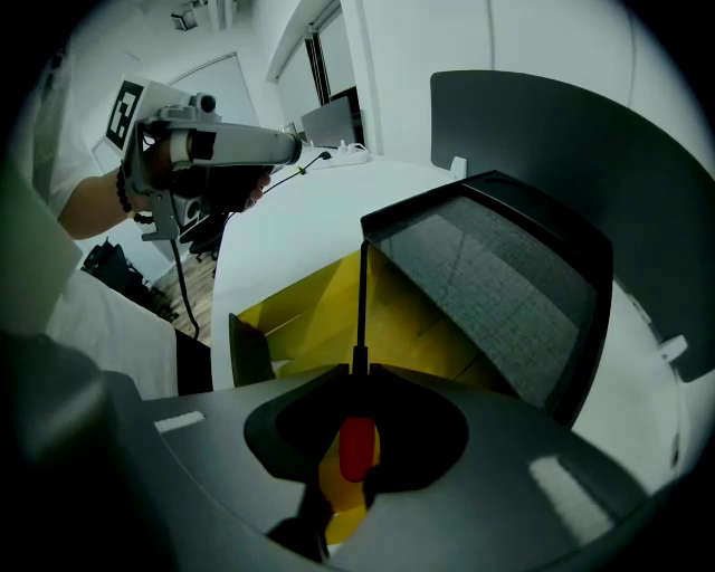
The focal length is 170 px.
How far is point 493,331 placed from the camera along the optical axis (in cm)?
8.6

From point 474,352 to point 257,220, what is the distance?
48.9cm

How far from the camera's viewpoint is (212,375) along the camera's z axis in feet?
0.497

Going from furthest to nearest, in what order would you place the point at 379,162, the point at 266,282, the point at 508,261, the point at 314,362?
the point at 379,162 > the point at 266,282 > the point at 314,362 > the point at 508,261

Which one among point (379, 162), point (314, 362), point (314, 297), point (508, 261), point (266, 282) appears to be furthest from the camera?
point (379, 162)

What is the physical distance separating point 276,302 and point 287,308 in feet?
0.055

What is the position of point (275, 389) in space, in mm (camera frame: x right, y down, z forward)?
(-39, 49, 65)

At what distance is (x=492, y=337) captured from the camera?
8.4 centimetres

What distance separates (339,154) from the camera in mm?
553

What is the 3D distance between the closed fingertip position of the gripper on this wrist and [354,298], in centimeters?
8.6

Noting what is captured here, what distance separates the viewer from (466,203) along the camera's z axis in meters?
0.169

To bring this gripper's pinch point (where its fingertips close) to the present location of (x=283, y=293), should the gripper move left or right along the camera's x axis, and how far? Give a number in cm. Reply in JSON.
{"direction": "left", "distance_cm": 6.7}

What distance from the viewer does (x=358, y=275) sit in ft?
0.619

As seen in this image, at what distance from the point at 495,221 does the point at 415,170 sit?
368mm

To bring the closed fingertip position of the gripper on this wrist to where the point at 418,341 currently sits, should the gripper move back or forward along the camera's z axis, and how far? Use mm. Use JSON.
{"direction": "forward", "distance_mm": 40}

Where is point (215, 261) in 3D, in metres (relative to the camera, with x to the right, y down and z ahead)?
(-1.896, -0.273, 1.801)

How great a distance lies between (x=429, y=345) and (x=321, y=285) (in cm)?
12.1

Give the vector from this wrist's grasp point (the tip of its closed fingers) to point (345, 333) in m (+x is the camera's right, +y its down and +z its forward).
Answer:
(-0.007, -0.002, 0.058)

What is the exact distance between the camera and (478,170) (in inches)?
11.24

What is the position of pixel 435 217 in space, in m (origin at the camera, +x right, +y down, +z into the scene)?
(0.078, -0.068, 0.161)

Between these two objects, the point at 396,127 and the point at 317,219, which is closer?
the point at 317,219

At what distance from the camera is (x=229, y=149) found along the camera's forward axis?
8.0 cm

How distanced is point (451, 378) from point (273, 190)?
0.680 meters

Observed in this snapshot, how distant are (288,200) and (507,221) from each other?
0.472 m

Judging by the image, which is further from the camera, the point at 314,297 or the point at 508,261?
the point at 314,297

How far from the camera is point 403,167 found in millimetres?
441

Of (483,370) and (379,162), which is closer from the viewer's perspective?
(483,370)
